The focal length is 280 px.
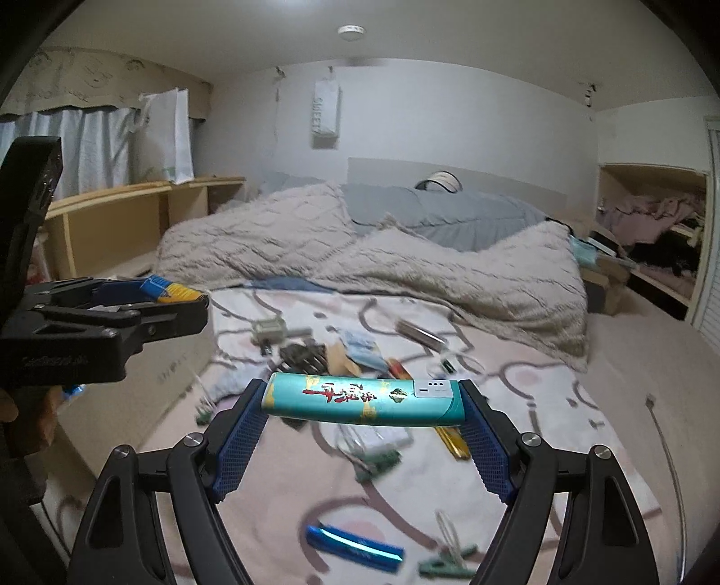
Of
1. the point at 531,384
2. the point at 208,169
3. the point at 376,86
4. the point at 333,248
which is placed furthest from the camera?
the point at 208,169

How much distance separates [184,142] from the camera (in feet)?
2.325

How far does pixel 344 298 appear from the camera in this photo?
582mm

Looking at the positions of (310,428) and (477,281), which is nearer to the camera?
(310,428)

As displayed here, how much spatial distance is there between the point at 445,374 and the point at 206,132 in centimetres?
167.2

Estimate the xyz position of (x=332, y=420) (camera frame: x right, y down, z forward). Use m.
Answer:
(-0.011, 0.041, 0.097)

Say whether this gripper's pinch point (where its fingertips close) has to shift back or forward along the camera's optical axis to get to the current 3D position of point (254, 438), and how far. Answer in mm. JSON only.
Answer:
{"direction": "back", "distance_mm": 40}

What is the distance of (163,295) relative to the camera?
0.143 metres

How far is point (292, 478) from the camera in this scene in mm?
227

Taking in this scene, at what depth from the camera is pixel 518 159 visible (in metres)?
1.060

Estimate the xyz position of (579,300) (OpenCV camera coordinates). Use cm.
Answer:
(43.5, -1.9, 43.2)

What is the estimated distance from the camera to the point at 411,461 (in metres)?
0.254

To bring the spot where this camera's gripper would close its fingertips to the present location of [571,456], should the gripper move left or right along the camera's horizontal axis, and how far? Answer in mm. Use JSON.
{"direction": "right", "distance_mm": 63}

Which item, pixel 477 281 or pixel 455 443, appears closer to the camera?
pixel 455 443

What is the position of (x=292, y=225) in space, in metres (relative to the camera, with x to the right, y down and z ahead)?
(-0.212, -0.257, 0.804)

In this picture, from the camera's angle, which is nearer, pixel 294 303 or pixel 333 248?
pixel 294 303

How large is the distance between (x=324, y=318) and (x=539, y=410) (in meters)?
0.405

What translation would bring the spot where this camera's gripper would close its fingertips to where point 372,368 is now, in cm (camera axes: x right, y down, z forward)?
(1.4, 4.9, 27.3)

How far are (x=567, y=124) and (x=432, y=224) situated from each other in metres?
1.069

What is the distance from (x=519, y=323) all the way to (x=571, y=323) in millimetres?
113

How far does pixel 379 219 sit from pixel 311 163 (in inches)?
22.29

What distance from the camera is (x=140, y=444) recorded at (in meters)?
0.218

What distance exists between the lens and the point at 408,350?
450mm

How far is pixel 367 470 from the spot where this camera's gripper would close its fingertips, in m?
0.164

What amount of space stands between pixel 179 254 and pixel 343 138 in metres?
0.938

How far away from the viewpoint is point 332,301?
0.575 meters

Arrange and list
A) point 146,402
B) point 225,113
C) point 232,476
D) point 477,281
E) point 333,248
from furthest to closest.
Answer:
point 225,113 > point 333,248 > point 477,281 > point 146,402 > point 232,476
